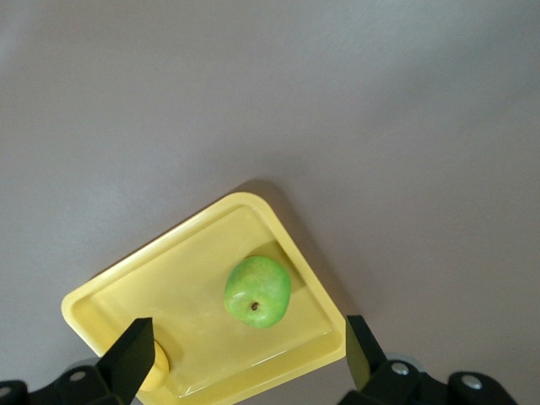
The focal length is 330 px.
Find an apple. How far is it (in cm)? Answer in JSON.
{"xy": [257, 291], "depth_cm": 35.8}
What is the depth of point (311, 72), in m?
0.35
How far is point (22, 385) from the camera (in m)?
0.10
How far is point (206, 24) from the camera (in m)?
0.34
